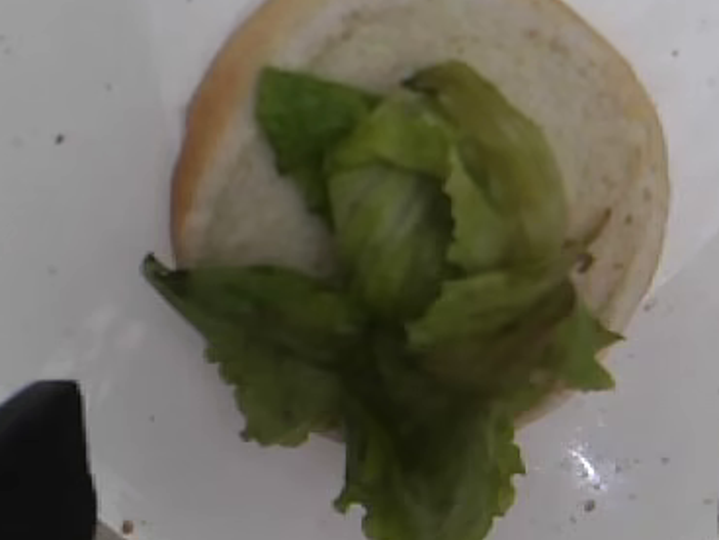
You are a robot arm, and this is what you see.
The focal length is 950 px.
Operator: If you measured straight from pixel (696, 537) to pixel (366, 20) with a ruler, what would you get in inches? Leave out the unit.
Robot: 5.2
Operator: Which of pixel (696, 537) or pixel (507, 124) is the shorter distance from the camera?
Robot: pixel (507, 124)
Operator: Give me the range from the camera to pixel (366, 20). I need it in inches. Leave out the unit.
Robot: 6.3
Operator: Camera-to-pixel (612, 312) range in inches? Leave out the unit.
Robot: 7.0
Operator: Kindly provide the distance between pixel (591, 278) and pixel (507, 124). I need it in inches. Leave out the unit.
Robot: 1.6
